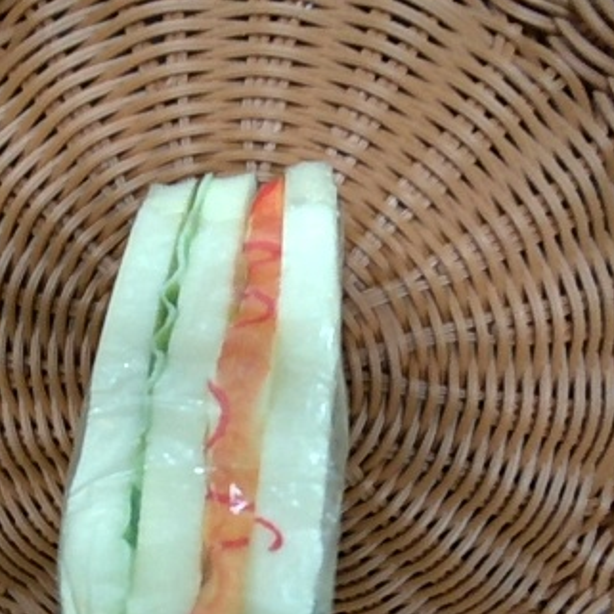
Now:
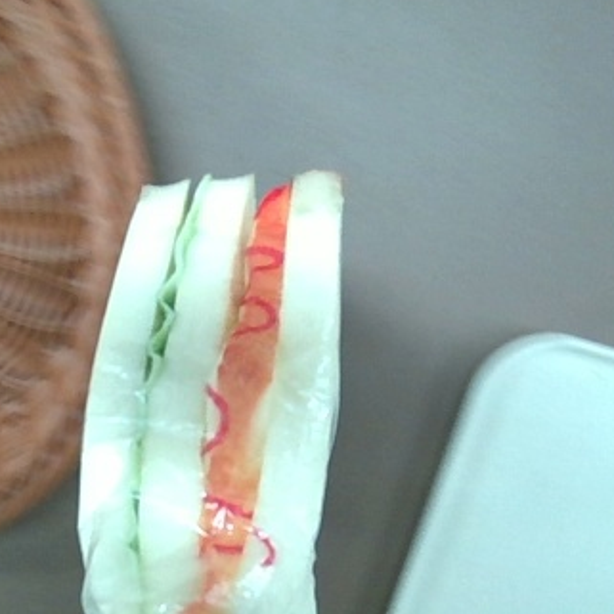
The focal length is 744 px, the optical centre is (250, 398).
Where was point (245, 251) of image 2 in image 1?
moved
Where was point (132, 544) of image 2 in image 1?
moved
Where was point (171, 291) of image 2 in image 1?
moved
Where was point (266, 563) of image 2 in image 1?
moved
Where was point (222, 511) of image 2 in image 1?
moved
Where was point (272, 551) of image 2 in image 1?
moved
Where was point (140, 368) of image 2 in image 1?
moved
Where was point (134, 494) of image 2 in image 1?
moved
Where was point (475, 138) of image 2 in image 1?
out of view
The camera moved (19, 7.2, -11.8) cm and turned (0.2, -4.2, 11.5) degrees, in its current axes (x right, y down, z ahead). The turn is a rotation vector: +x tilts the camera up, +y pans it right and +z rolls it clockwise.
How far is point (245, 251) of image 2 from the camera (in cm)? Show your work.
Match in image 1: it moved, so can't triangulate
Depth by eye ≈ 15.8 cm
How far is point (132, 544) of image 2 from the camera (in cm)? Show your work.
Match in image 1: it moved, so can't triangulate
Depth by eye ≈ 12.8 cm
